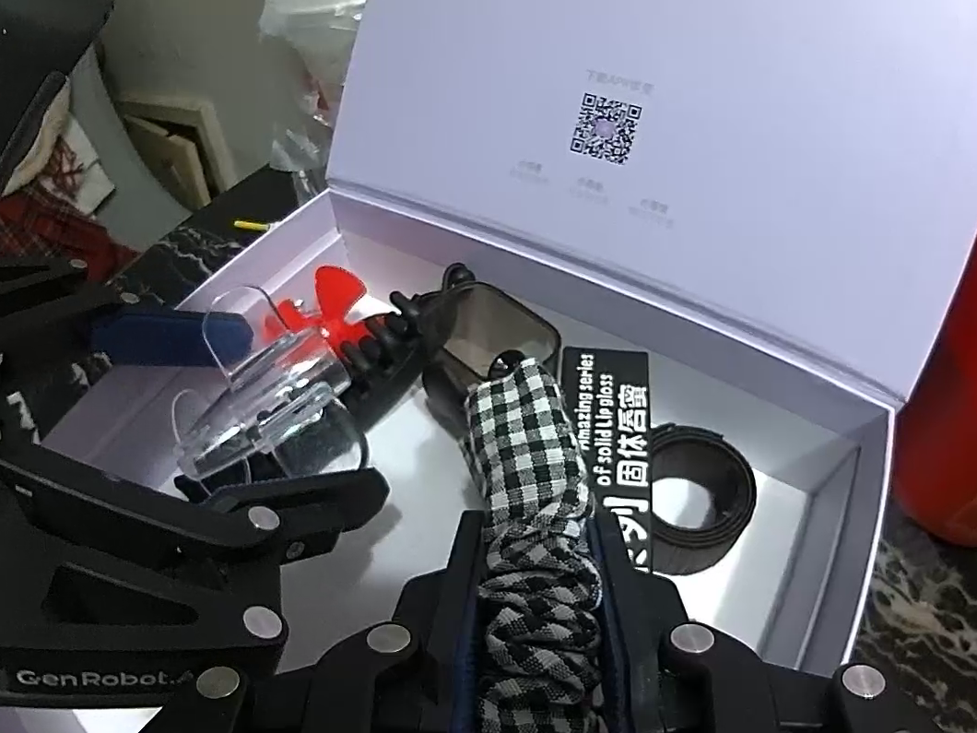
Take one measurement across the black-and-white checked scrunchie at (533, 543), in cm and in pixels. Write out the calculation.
Real size: about 2.1 cm
Edge pixels: (478, 583), (601, 591)
Apparent size = sqrt((601 - 478)^2 + (591 - 583)^2) = 123 px
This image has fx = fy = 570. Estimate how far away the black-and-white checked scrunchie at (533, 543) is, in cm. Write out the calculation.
Distance = focal length * real size / apparent size = 570 * 2.1 / 123 = 9.7 cm
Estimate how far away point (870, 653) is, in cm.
15.1
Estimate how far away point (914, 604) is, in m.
0.160
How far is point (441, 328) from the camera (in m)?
0.177
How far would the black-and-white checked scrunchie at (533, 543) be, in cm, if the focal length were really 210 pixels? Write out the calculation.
Distance = focal length * real size / apparent size = 210 * 2.1 / 123 = 3.6 cm
